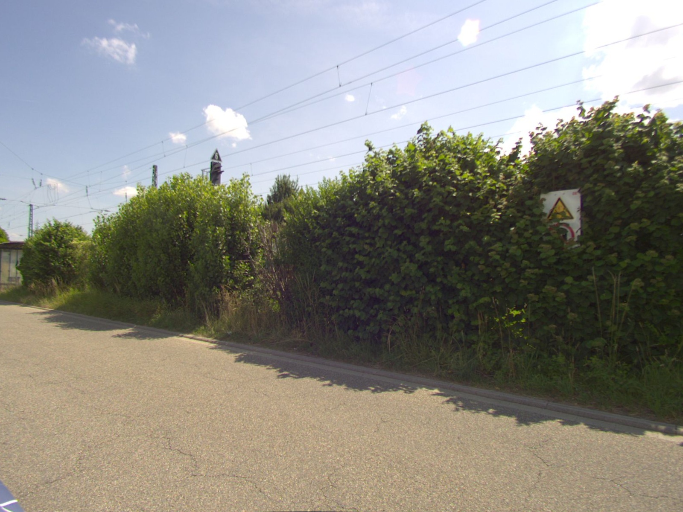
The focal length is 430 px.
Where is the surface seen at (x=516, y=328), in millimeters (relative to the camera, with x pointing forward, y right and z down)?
(6130, 2425, 985)

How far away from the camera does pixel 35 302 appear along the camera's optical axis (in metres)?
14.7

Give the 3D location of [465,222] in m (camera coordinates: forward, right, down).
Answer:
(6.11, 1.73, -0.45)

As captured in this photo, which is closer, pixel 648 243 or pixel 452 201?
pixel 648 243

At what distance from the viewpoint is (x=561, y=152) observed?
5714 millimetres

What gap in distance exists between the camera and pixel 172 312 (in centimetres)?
1051

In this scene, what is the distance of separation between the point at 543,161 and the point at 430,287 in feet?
7.53

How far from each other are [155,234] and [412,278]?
284 inches

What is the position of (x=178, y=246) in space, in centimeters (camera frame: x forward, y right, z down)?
(1025, -403, -23)

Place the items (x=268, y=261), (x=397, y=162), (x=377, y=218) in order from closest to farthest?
(x=377, y=218), (x=397, y=162), (x=268, y=261)

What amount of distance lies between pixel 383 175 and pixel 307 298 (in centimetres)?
274

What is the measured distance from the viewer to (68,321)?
428 inches

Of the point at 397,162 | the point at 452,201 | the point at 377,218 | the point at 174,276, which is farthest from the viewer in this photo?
the point at 174,276

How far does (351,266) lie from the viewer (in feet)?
23.0

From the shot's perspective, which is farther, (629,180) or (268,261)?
(268,261)

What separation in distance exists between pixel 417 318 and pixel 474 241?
138cm

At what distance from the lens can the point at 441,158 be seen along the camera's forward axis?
21.8 ft

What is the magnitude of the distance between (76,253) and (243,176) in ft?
30.8

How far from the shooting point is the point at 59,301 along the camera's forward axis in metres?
13.7

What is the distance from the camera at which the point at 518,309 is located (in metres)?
6.09

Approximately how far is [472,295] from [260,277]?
211 inches

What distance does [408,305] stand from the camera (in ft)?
21.2

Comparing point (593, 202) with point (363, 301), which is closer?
point (593, 202)
